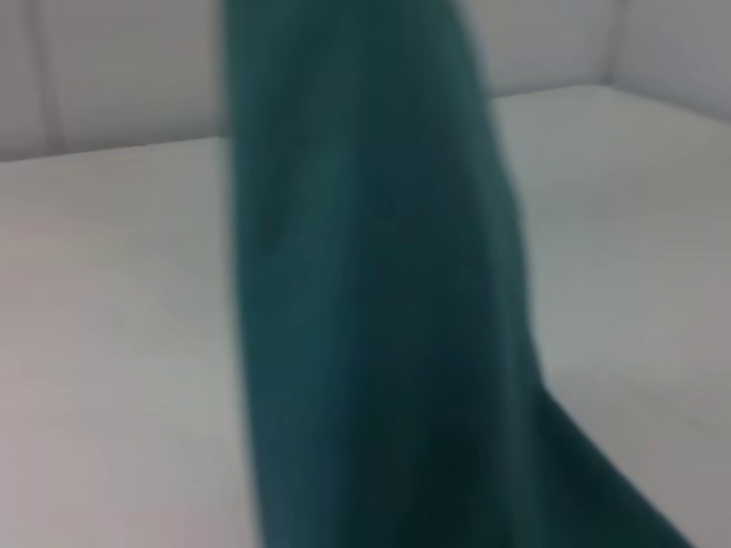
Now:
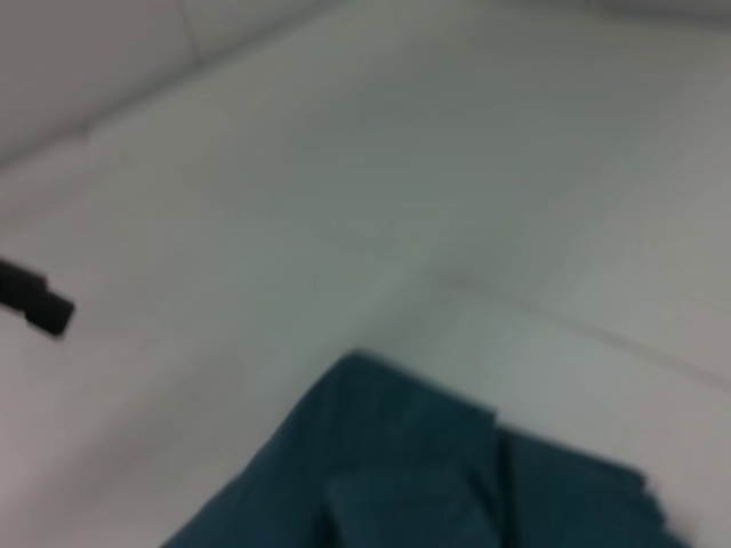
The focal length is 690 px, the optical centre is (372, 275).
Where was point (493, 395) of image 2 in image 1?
out of view
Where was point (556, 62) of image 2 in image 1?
out of view
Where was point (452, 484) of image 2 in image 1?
out of view
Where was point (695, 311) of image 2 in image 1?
out of view
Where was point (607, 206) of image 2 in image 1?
out of view
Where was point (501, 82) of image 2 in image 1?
out of view
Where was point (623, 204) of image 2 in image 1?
out of view
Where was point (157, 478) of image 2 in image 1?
out of view
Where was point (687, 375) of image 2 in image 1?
out of view
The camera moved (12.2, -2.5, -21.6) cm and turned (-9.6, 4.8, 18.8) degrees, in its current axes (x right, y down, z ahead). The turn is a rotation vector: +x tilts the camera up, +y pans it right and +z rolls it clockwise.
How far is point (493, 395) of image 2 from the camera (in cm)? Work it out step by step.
Match in image 1: out of view, so can't triangulate
Depth ~ 44.5 cm
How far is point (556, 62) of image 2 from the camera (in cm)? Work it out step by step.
Match in image 1: out of view, so can't triangulate
Depth ~ 83.8 cm
